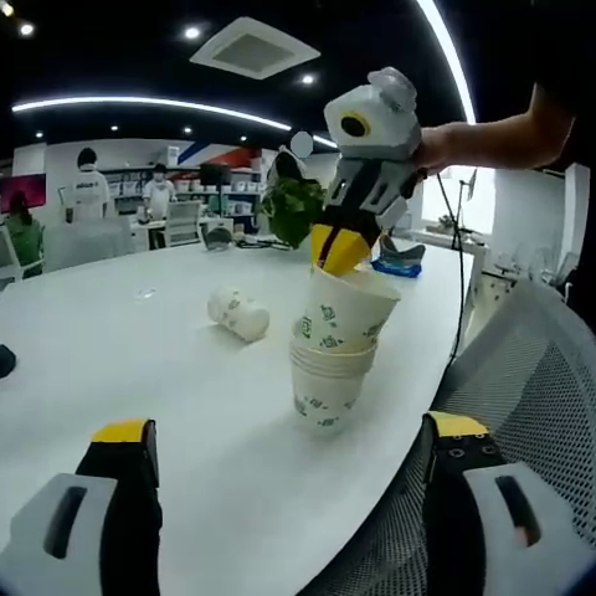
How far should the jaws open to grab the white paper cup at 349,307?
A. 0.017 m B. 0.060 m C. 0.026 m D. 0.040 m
B

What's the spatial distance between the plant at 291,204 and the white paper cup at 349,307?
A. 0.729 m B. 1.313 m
A

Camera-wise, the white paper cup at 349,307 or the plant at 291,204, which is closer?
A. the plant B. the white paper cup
B

